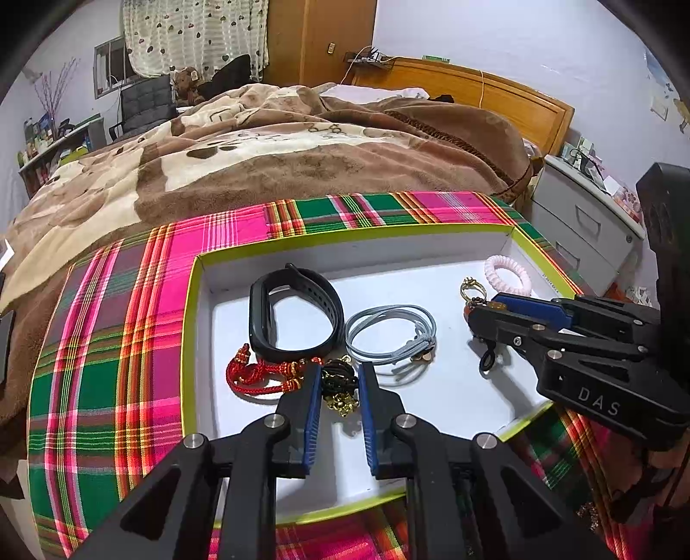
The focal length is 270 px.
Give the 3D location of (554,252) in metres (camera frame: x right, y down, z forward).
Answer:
(0.289, -0.066, 0.270)

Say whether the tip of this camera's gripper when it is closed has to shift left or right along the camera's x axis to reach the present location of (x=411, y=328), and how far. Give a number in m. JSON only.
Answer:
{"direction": "right", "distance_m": 0.045}

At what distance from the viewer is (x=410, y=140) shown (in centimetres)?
69.3

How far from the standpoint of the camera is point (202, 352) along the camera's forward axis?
0.434 ft

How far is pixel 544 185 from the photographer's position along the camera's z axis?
0.589m

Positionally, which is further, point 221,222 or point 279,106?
point 279,106

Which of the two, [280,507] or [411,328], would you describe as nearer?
[280,507]

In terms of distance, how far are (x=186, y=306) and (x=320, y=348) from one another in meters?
0.076

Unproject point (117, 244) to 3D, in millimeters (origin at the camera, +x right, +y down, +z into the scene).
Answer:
(-240, -60, 203)

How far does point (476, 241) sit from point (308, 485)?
228 mm

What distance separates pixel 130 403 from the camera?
0.111 m

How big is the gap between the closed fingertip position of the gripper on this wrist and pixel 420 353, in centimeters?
5.0

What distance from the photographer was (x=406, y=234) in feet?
0.632

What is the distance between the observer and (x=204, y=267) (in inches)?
6.13

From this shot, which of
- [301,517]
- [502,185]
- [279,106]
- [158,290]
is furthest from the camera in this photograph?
[279,106]

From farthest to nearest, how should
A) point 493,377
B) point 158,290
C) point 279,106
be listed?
point 279,106, point 158,290, point 493,377

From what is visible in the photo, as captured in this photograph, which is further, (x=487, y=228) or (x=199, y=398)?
(x=487, y=228)

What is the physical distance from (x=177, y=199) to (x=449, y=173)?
0.563 meters

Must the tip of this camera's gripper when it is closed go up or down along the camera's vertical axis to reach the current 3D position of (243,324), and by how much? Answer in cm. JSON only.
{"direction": "up", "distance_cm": 2.0}

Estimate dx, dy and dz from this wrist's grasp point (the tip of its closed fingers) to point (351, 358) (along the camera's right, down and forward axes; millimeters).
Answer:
(6, -2, 19)

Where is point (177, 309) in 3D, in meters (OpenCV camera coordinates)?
(-0.116, 0.006, 0.161)

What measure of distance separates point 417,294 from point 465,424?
97 mm

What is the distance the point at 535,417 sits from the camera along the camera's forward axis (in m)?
0.098

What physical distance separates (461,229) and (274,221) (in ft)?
0.555

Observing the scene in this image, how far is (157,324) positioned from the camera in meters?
0.150

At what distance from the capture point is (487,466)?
0.053m

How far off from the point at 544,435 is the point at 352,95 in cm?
157.5
